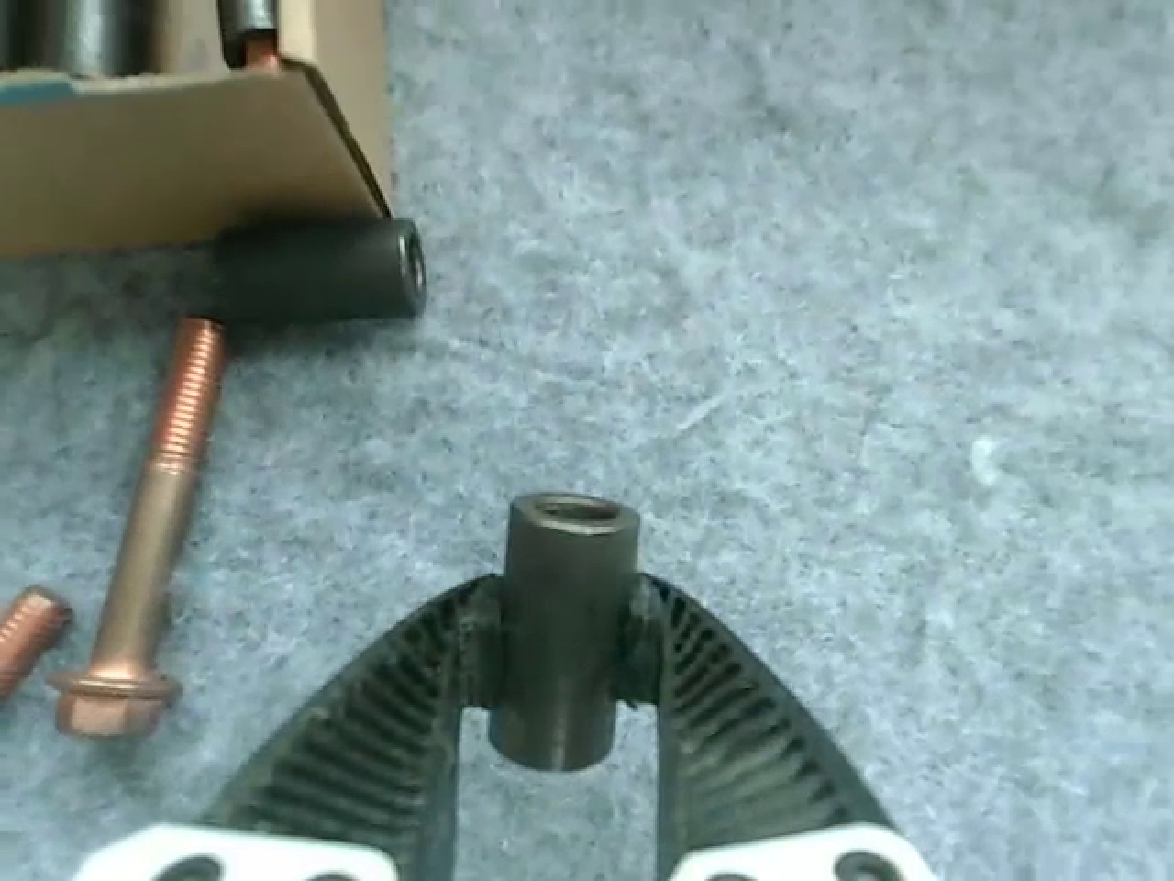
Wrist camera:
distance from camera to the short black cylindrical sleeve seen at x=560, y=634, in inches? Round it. I'd estimate 4 in.
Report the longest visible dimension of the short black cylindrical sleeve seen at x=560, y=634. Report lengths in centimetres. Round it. Maybe 4 cm.
